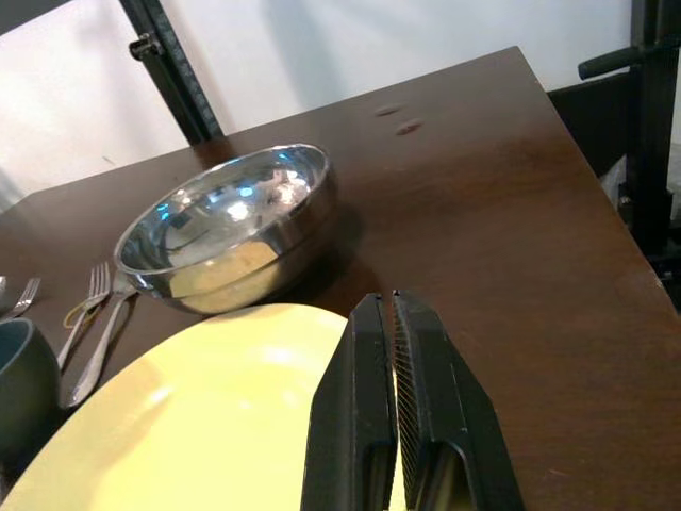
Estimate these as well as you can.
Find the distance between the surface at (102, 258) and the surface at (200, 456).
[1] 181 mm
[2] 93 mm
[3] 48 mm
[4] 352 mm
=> 4
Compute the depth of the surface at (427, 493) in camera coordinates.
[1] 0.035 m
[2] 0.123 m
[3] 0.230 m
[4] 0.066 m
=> 4
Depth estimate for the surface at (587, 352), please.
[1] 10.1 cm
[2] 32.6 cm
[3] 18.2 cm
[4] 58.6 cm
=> 3
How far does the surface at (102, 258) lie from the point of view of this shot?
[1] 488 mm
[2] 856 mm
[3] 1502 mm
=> 1
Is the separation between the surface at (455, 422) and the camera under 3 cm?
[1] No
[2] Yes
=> 1
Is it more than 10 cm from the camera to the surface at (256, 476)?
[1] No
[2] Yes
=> 2
